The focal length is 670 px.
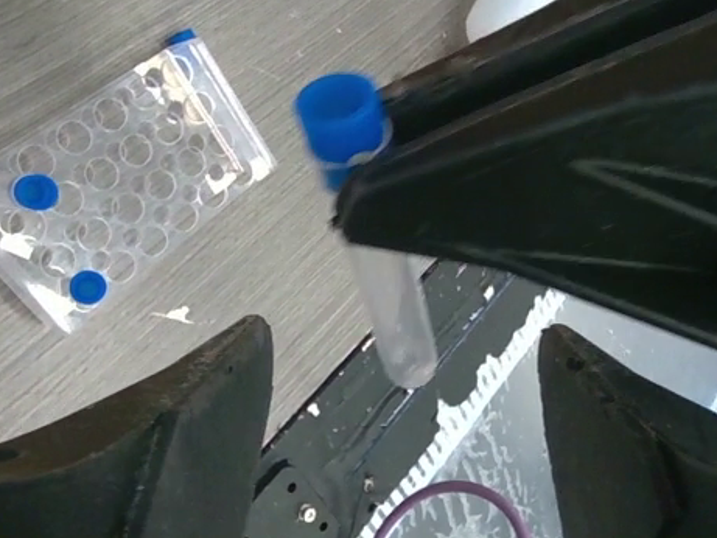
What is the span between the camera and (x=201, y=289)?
37.7cm

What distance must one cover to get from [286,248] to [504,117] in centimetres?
32.1

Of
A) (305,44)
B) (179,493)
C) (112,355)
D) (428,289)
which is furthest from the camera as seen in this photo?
(428,289)

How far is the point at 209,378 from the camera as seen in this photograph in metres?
0.109

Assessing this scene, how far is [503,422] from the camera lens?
0.549m

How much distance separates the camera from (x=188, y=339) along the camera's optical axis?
374mm

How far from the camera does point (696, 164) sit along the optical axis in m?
0.097

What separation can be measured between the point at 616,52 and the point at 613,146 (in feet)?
0.052

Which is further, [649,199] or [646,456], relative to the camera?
[649,199]

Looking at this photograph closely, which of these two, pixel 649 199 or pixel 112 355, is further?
pixel 112 355

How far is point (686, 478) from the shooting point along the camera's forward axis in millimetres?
68

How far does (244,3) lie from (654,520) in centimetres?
36.1

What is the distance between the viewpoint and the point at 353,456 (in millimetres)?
453

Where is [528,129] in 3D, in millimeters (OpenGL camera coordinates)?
(24, 19, -91)

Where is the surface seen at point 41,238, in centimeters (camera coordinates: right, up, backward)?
(-14.3, 1.4, -31.6)

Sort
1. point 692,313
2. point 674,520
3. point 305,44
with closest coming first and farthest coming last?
point 674,520 → point 692,313 → point 305,44

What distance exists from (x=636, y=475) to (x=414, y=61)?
0.413m

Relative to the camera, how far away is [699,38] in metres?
0.085

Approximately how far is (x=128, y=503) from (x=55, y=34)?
0.975 feet

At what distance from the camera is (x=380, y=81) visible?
0.442 metres

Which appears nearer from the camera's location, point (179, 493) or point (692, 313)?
point (179, 493)

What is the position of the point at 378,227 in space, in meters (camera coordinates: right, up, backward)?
(0.003, 0.006, -0.104)

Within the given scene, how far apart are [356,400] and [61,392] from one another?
18.6 centimetres
